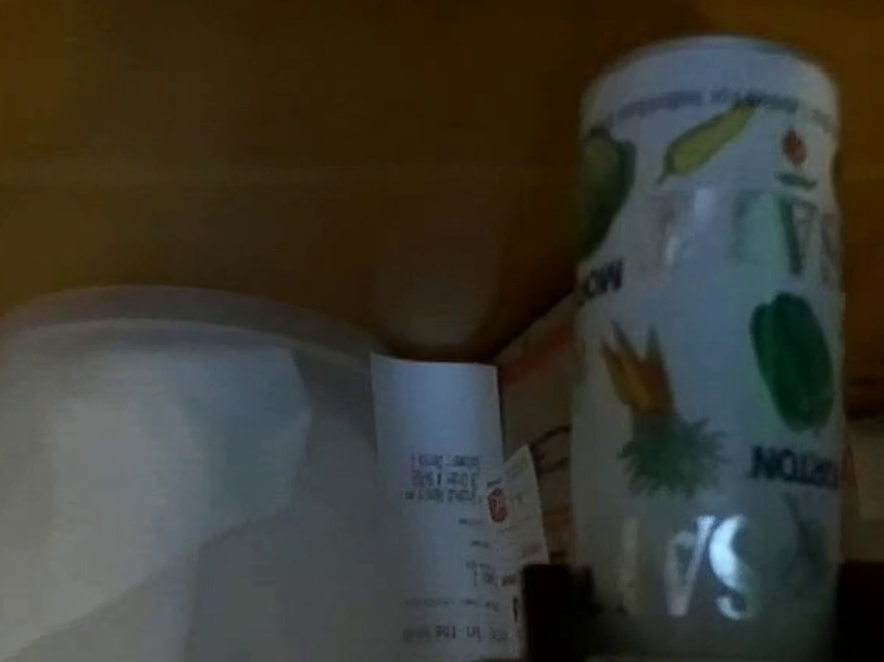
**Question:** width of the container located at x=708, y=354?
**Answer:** Best guess: 3.9 cm.

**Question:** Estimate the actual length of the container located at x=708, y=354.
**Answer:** That's around 8.8 cm.

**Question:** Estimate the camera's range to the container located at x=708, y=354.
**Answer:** I'd estimate 15.7 cm.

